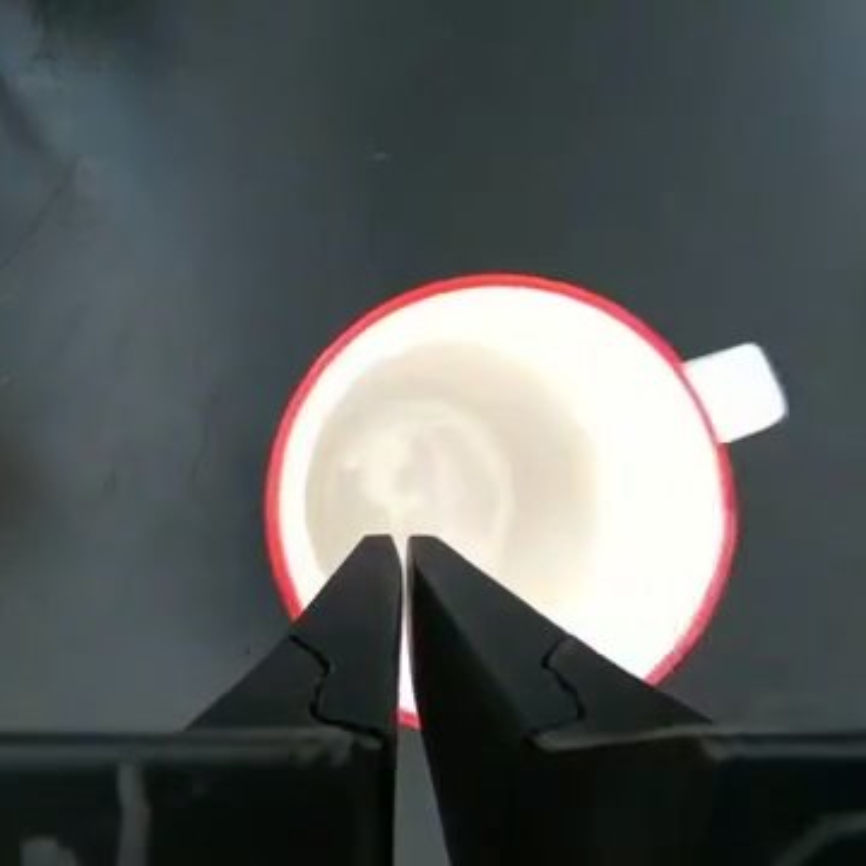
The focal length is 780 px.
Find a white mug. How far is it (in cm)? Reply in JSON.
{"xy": [484, 455], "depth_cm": 24.1}
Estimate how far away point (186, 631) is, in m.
0.241
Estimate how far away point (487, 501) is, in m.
0.241
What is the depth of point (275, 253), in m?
0.249
